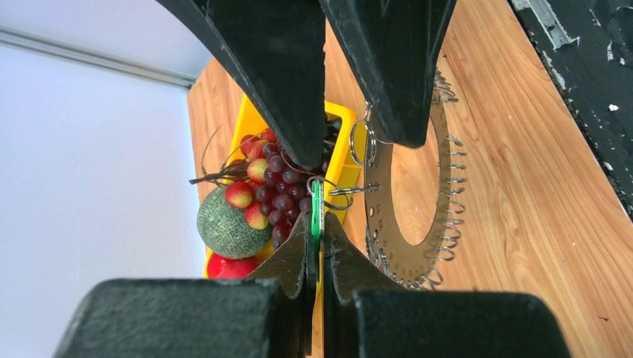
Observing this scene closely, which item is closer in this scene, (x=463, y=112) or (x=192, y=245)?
(x=463, y=112)

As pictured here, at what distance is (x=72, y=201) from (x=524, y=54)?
772 millimetres

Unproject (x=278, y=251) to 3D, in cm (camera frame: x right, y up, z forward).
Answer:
(-1.3, -2.1, 9.9)

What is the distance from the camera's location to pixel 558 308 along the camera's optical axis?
25.8cm

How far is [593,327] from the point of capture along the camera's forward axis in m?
0.24

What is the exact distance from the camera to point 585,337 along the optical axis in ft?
0.81

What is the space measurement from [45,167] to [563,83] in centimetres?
82.3

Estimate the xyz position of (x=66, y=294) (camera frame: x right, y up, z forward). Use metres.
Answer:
(-0.458, -0.202, 0.569)

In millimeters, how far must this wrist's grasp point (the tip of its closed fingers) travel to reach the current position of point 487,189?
220

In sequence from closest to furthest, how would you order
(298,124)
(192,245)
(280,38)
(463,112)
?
1. (280,38)
2. (298,124)
3. (463,112)
4. (192,245)

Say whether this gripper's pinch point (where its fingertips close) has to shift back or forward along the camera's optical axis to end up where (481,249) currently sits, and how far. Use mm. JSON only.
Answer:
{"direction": "forward", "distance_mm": 155}

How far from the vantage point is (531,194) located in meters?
0.28

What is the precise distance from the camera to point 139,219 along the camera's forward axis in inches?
27.38

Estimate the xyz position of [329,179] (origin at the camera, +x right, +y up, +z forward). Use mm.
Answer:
(8, 3, 366)

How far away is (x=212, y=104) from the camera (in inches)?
29.59

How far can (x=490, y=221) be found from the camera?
30.0 cm

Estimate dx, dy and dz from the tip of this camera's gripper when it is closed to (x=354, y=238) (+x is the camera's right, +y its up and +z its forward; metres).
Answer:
(0.043, -0.055, 0.269)

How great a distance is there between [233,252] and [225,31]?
41.2 cm

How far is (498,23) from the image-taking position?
303 mm

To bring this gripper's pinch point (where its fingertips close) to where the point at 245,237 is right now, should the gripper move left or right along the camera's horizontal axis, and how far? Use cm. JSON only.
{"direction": "left", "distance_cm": 10.8}

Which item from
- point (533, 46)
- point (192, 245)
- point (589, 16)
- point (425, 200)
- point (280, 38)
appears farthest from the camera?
point (192, 245)

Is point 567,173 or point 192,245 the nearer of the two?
point 567,173

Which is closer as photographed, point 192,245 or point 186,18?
point 186,18

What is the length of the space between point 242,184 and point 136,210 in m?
0.41

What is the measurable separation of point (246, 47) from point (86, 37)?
0.84 metres

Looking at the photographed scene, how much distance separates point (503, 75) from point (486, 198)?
11.6 cm

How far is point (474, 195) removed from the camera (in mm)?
311
